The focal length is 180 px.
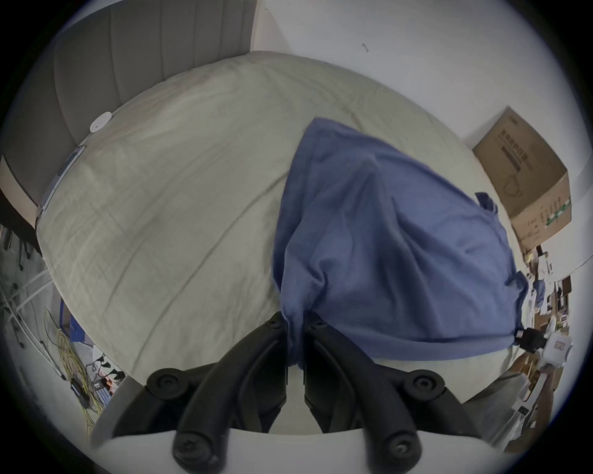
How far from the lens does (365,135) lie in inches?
8.94

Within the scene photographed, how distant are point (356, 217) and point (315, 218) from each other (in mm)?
44

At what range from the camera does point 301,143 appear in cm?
19.2

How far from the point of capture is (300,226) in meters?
0.138

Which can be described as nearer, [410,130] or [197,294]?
[197,294]

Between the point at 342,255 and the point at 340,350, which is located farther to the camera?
the point at 342,255

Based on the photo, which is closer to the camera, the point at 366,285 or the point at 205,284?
the point at 205,284

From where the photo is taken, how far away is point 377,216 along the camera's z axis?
160 mm

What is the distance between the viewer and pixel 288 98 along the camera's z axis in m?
0.252

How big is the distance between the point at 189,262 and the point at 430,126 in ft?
2.553

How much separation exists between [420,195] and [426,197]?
0.015m

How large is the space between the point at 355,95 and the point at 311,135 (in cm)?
30.4

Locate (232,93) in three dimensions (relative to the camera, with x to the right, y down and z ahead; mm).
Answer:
(-119, -267, 237)

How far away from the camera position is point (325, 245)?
0.138 metres

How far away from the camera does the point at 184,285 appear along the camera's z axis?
0.106 metres

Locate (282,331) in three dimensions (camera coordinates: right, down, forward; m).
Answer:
(-0.007, 0.048, 0.081)

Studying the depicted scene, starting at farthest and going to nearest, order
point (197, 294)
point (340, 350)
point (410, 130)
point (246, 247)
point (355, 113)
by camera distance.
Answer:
1. point (410, 130)
2. point (355, 113)
3. point (246, 247)
4. point (197, 294)
5. point (340, 350)

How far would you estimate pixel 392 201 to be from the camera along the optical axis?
0.178 metres

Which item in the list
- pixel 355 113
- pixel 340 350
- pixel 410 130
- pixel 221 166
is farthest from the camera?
pixel 410 130

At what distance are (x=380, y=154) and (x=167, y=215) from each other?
10.27 inches

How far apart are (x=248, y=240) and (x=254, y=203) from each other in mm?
35

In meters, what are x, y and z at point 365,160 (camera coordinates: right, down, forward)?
(0.083, -0.094, 0.188)

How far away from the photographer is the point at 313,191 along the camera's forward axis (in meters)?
0.160
